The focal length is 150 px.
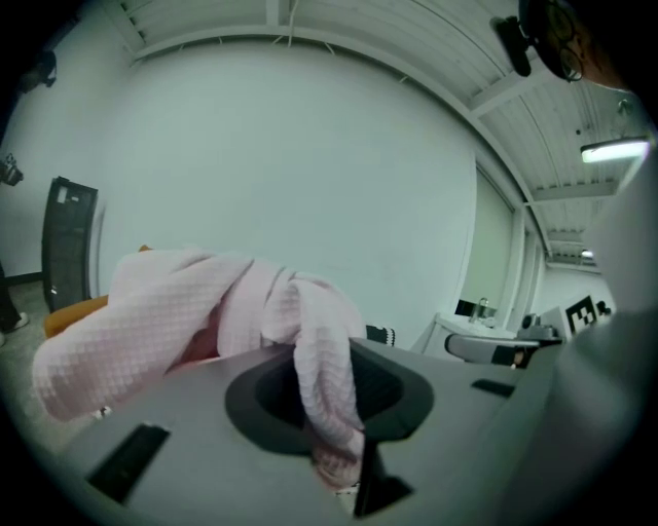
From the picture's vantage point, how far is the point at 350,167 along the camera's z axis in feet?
2.635

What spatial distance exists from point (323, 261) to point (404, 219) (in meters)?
0.579

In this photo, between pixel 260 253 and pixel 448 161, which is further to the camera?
pixel 448 161

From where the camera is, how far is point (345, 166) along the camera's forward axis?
799mm

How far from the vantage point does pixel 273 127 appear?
0.694 meters

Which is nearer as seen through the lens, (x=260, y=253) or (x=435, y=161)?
(x=260, y=253)

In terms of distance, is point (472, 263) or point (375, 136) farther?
point (472, 263)

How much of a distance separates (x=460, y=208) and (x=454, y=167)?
357mm

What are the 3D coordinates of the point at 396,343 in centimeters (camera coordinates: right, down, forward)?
(48.0, 57.1, 97.6)

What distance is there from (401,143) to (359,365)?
127.4cm

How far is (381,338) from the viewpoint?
2.729ft

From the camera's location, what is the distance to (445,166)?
94.9 centimetres

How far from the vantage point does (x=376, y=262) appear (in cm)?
88.5

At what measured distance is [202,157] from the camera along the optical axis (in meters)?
0.632

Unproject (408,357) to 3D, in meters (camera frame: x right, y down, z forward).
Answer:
(0.043, 0.051, 0.071)

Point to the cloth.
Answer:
(176, 309)

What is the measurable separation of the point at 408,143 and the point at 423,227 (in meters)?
0.621

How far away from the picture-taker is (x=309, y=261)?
80.8 centimetres
